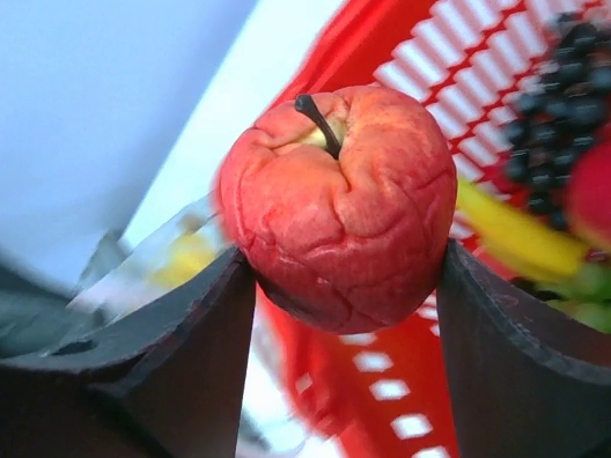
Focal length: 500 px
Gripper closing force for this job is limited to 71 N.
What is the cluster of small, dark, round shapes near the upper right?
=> A bunch of black grapes
is the round red plastic apple seen at column 341, row 205 over 80 mm wide
Write 1 for yes and 0 for no.
=> 0
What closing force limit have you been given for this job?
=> The closing force is limited to 71 N.
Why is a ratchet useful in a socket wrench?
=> It lets you keep turning a fastener one way without lifting the wrench off between strokes.
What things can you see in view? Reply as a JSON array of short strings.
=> ["red apple", "red slotted basket", "black grapes", "banana", "another round red object", "black gripper fingers"]
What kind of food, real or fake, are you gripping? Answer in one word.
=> Apple
